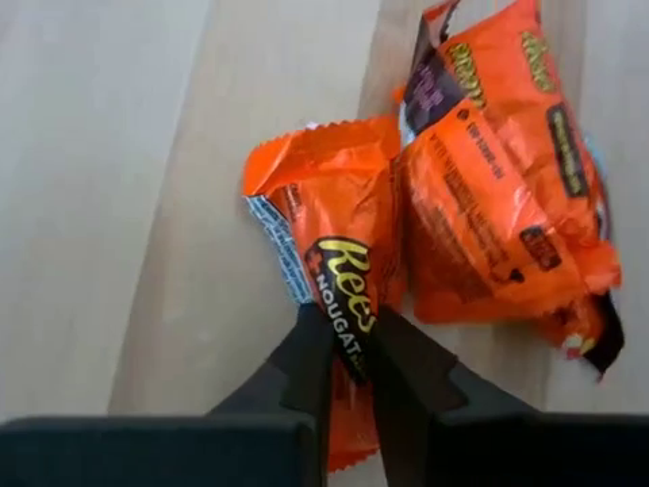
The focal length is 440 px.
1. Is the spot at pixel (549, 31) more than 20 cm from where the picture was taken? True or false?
false
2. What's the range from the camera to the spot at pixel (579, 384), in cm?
14.0 cm
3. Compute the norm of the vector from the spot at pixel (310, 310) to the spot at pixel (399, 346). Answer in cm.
2.5 cm
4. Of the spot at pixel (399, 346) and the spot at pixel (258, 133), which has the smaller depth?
the spot at pixel (399, 346)
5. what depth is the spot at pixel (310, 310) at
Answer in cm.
10.0 cm
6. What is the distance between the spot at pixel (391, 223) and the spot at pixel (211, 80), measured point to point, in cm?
5.9 cm
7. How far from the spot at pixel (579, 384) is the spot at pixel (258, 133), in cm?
12.5 cm
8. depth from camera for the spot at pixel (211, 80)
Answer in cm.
11.2 cm
